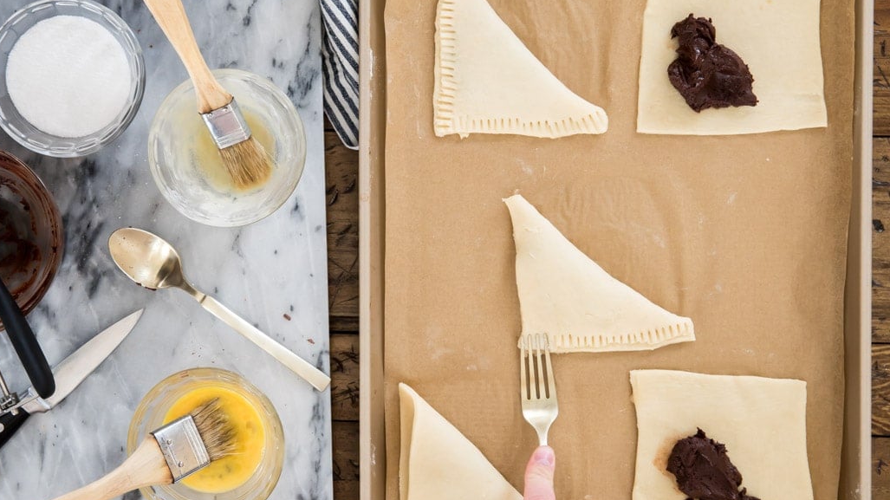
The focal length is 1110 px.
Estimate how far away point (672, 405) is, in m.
0.753
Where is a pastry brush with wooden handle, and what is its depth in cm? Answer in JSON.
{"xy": [204, 83], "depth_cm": 68.3}
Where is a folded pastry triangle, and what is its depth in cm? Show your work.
Position in the image: (581, 295)
Edge pixels: (504, 202), (658, 347)
Apparent size = sqrt((658 - 504)^2 + (347 - 202)^2) = 212 px
True size ≈ 14.3 cm
Depth = focal length * true size / apparent size = 1110 * 14.3 / 212 = 74.9 cm
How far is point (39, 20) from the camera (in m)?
0.743
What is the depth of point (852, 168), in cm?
75.1
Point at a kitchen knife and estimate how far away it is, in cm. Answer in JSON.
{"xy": [7, 422], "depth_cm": 74.0}
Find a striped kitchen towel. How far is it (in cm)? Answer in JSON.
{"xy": [334, 2], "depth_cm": 73.8}
